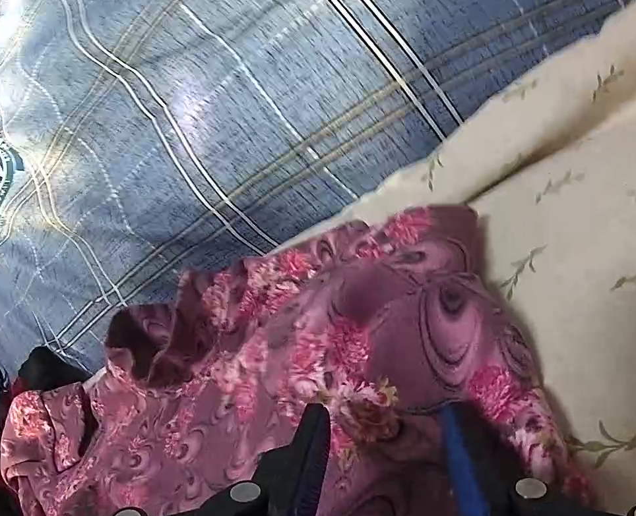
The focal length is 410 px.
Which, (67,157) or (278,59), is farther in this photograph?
(67,157)

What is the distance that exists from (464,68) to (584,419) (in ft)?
0.65

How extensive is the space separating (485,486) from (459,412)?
0.03 m

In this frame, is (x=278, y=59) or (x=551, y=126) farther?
(x=278, y=59)

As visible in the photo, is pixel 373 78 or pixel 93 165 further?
pixel 93 165

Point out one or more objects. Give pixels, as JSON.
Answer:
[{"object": "floral garment", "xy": [374, 359]}]

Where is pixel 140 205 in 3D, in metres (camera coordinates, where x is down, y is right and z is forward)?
(-0.045, -0.146, 0.310)

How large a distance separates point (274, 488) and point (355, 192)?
8.35 inches

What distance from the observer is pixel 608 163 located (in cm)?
14.3

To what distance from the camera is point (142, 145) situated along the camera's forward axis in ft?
0.94

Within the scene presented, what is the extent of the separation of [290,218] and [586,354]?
0.22 metres

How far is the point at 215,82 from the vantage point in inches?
9.92

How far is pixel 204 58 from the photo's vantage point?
9.65 inches

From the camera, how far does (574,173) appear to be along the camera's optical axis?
0.508ft

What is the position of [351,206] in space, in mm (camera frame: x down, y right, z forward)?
(-34, 22, 269)

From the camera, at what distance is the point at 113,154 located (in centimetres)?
29.4

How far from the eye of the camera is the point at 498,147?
200 mm

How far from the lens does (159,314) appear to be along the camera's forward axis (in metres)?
0.30
